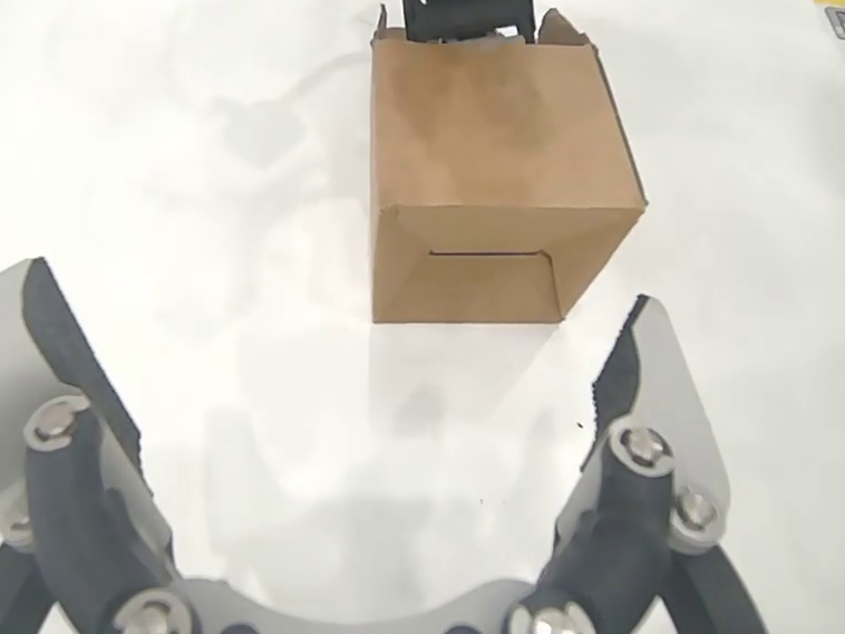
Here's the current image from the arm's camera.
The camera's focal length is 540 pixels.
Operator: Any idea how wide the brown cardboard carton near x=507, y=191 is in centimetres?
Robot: 8.4cm.
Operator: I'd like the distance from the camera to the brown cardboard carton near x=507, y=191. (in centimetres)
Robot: 16.4cm.
